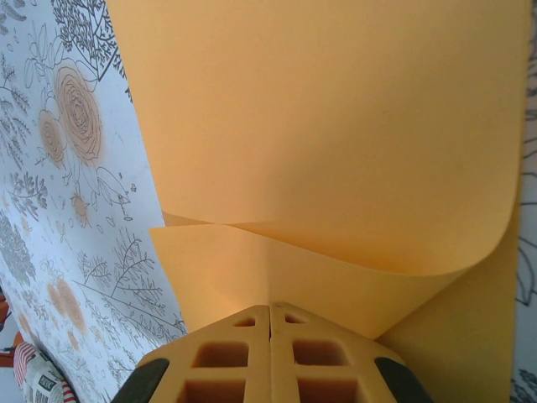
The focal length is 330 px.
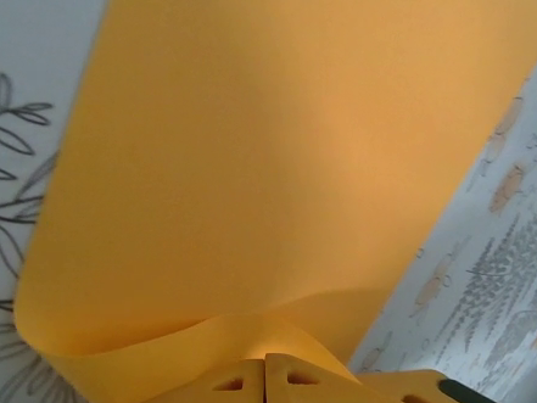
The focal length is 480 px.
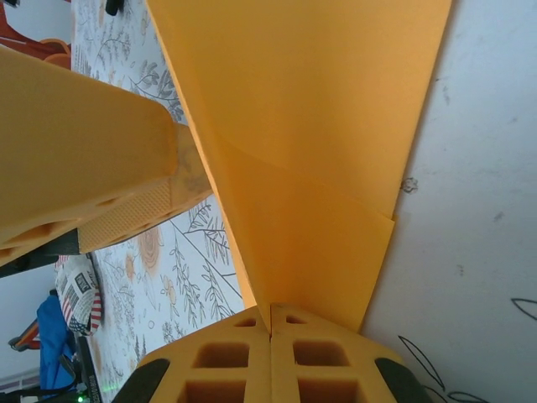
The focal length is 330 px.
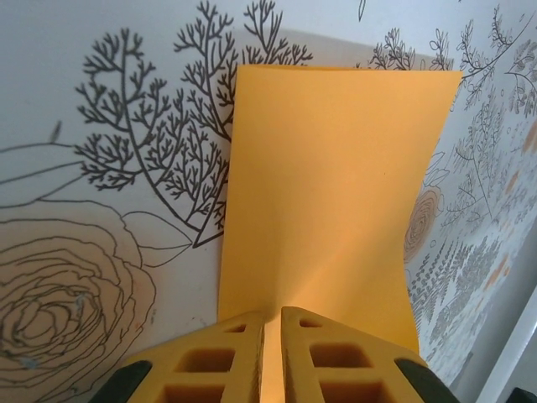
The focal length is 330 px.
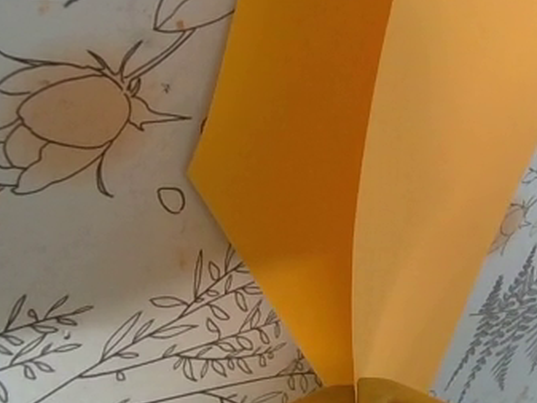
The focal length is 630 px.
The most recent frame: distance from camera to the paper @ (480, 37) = 10 centimetres
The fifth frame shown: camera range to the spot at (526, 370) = 28 centimetres
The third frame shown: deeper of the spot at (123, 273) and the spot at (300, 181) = the spot at (123, 273)
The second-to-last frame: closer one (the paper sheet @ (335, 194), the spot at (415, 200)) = the paper sheet @ (335, 194)
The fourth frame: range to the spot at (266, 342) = 9 centimetres
